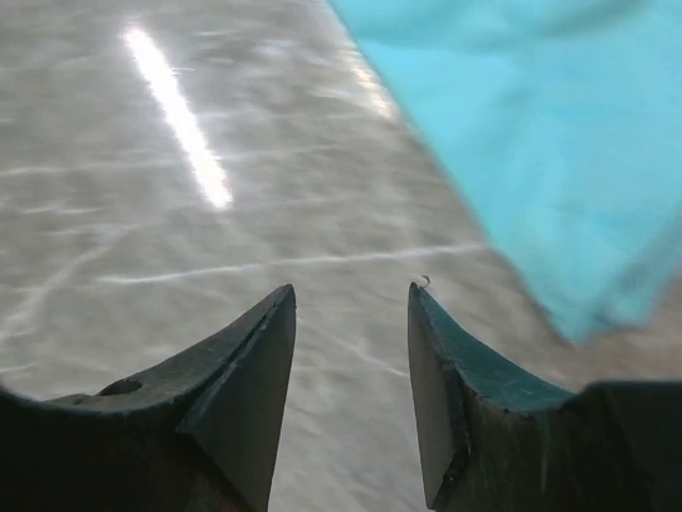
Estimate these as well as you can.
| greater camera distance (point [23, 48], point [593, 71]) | point [23, 48] |
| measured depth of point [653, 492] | 1.1 inches |
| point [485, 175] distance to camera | 12.1 inches |
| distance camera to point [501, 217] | 12.3 inches |
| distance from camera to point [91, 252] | 13.8 inches |
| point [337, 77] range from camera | 12.7 inches |
